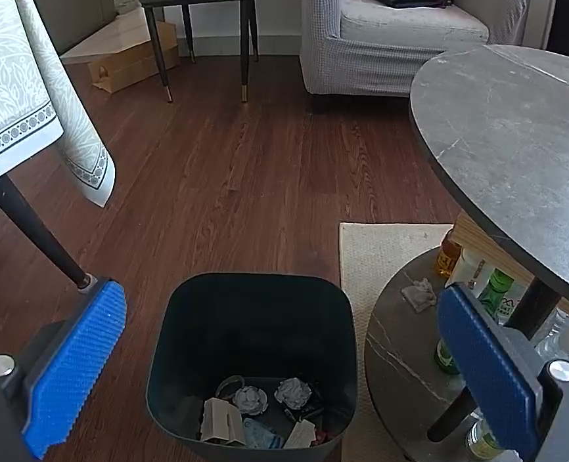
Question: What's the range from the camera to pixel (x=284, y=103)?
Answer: Around 138.0 centimeters.

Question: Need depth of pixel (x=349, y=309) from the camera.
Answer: Around 46.1 centimeters.

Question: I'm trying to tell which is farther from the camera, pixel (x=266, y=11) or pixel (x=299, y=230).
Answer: Pixel (x=266, y=11).

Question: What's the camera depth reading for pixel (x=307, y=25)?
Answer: Around 105.5 centimeters.

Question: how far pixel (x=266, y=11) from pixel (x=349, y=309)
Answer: Around 151.3 centimeters.

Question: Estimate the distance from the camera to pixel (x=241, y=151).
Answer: Around 117.0 centimeters.

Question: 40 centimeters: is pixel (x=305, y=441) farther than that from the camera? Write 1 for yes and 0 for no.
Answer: 1

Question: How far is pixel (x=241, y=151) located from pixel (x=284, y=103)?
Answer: Around 32.9 centimeters.

